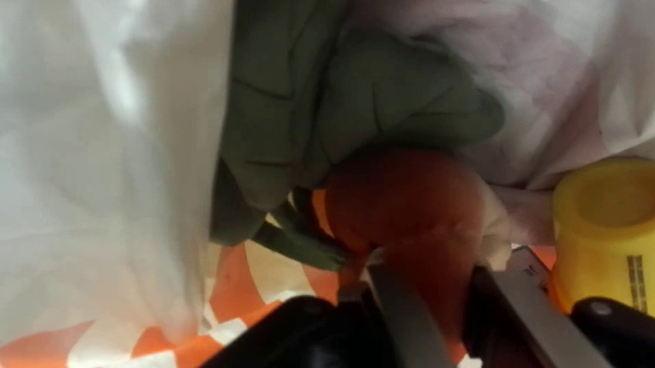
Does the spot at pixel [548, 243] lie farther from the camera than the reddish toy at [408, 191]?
Yes.
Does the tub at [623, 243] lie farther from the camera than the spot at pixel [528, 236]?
No.
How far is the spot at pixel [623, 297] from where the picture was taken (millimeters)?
It's roughly 157 millimeters from the lens.
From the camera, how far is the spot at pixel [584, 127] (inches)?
Somewhere near 6.3 inches.
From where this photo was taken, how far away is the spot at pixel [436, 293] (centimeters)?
I'd estimate 13.4 centimeters.
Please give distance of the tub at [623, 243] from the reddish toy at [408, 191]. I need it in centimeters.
About 6.7 centimeters apart.
